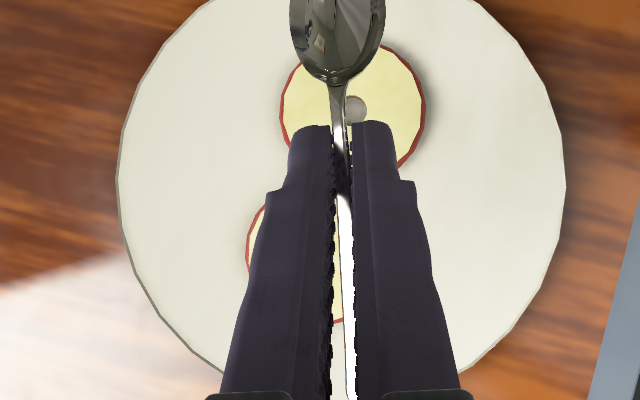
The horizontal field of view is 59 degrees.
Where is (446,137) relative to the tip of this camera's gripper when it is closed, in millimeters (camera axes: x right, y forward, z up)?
(50, 88, 13)

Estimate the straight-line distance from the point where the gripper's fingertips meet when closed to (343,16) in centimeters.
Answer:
4.0

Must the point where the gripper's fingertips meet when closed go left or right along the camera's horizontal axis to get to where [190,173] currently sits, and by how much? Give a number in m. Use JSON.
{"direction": "left", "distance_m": 0.067}

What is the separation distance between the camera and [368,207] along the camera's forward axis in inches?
4.78

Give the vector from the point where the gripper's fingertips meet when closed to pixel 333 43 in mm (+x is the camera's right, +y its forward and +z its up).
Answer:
(-3, 3, 32)

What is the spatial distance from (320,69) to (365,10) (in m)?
0.022

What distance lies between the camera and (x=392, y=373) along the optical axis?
8.0cm

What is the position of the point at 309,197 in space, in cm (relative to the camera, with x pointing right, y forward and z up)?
(-0.2, 12.6, 0.1)

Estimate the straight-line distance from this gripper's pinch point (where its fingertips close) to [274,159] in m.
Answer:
0.099

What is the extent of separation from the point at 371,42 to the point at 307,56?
0.063 ft

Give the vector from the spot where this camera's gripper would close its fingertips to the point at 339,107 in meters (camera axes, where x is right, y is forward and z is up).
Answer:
(-0.001, -0.009, 0.011)

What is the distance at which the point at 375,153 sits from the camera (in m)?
0.143

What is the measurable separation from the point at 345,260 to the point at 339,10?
75 millimetres

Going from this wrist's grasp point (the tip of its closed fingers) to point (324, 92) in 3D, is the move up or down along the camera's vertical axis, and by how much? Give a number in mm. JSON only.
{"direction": "up", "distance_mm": 33}

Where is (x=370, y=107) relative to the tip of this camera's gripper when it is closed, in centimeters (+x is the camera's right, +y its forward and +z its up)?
(1.6, 8.4, 2.6)

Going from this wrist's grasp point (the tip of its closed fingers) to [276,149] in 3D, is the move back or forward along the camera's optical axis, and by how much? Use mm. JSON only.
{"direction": "forward", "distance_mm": 95}

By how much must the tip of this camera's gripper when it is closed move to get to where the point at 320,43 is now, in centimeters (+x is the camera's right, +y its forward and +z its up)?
(-0.7, 0.3, 3.2)

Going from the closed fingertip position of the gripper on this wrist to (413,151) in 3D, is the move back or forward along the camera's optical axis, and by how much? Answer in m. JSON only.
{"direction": "forward", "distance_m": 0.086}

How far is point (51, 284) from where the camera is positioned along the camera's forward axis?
0.913ft

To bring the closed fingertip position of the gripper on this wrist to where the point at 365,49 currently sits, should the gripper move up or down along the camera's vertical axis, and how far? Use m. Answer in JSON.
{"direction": "up", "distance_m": 0.029}
